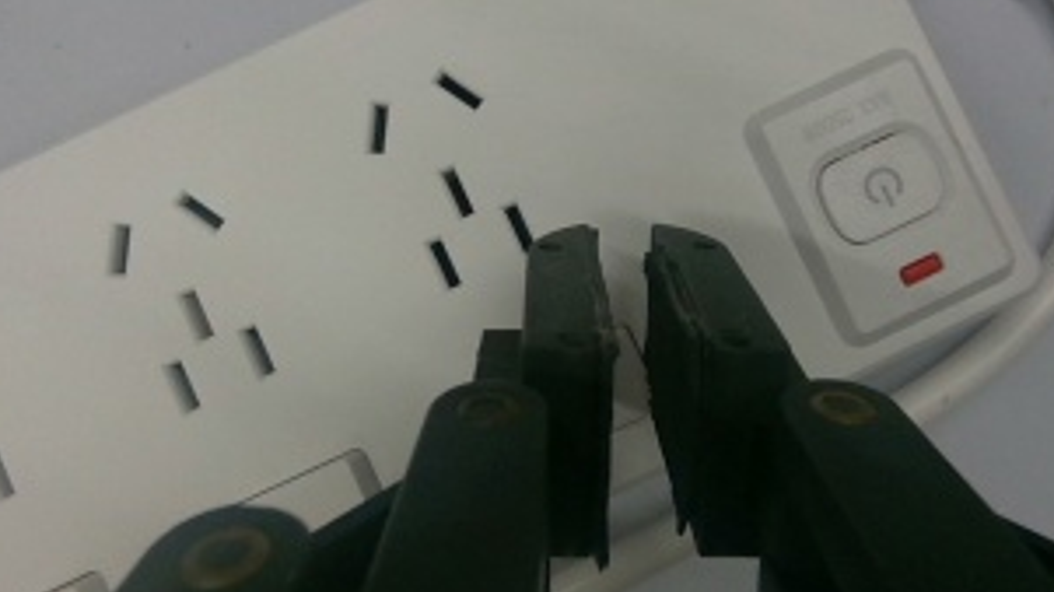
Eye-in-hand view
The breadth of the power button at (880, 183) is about 18 mm.
